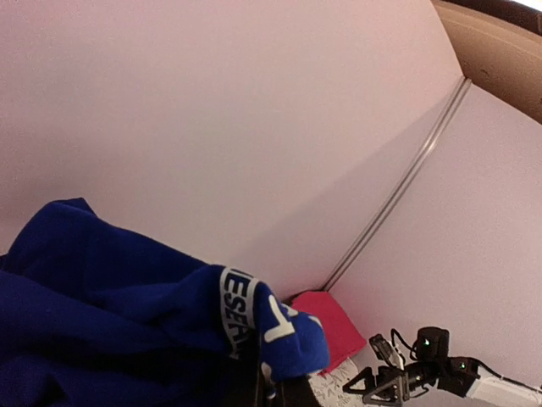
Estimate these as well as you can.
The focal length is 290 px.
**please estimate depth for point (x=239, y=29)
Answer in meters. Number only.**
0.338

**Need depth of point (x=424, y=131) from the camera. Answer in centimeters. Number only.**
77.8

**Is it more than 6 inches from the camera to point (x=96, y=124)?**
Yep.

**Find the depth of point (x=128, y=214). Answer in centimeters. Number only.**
42.1

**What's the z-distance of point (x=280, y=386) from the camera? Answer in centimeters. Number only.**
6.4

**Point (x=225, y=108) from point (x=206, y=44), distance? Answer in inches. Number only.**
4.0

